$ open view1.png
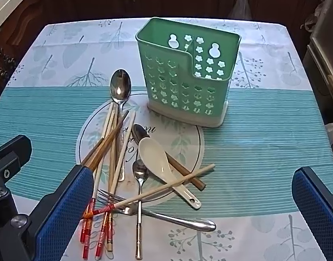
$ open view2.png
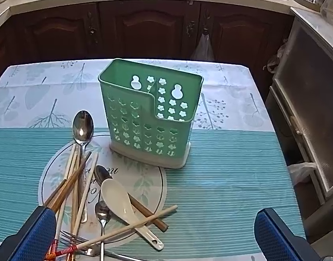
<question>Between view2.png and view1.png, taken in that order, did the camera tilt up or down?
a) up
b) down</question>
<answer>b) down</answer>
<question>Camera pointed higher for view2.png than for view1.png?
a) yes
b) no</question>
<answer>a) yes</answer>
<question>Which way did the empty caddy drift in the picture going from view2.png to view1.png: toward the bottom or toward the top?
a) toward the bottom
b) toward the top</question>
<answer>b) toward the top</answer>
